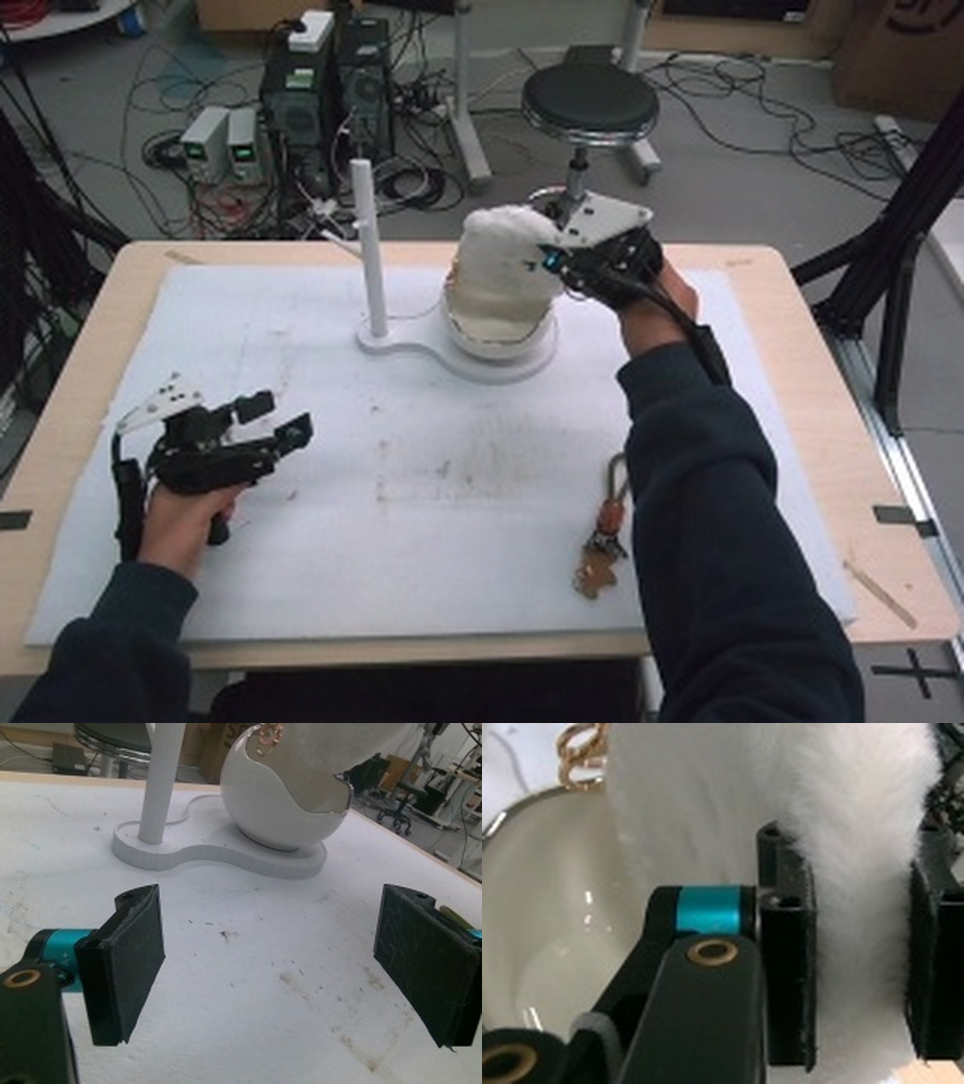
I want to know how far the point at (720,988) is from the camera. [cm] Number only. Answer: 6.8
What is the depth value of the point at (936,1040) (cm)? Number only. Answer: 8.9
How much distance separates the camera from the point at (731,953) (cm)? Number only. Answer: 7.5
